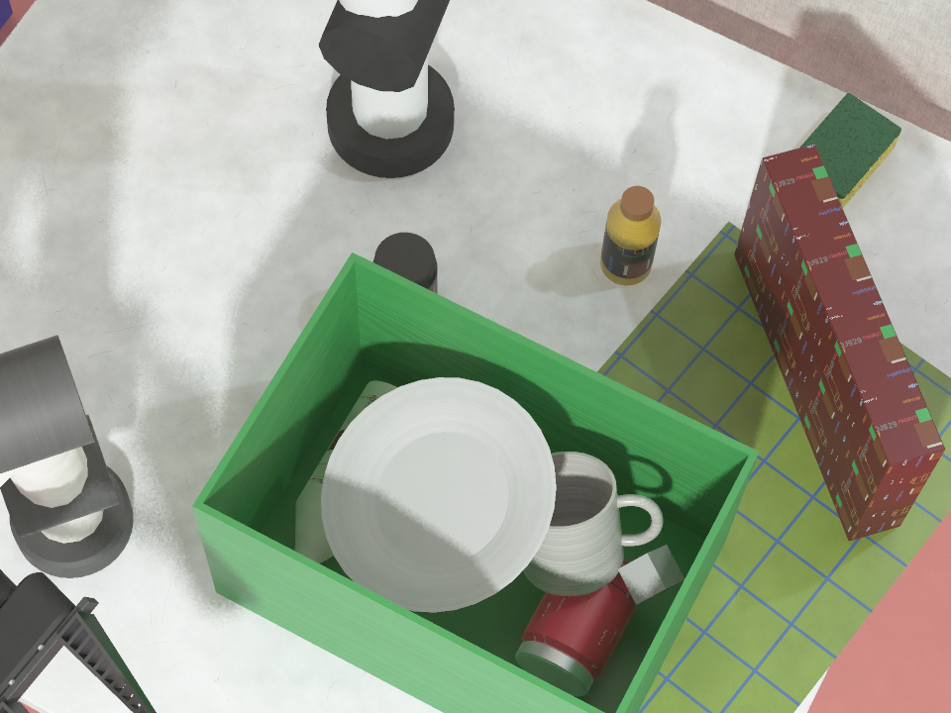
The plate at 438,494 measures 0.20 meters across.
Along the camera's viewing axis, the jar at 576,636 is 1.84 meters out.
